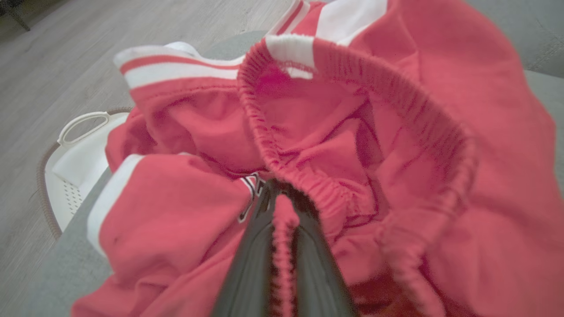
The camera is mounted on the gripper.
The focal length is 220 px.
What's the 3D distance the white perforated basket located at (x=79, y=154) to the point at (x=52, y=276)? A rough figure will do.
Roughly 468 mm
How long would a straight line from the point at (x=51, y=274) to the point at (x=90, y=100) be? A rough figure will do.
Roughly 836 mm
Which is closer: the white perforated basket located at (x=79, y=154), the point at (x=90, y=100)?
The white perforated basket located at (x=79, y=154)
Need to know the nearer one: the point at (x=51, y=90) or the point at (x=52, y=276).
The point at (x=52, y=276)
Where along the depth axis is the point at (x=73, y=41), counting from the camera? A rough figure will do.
Roughly 894 mm
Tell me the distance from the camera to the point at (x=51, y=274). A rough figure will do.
Roughly 138 mm
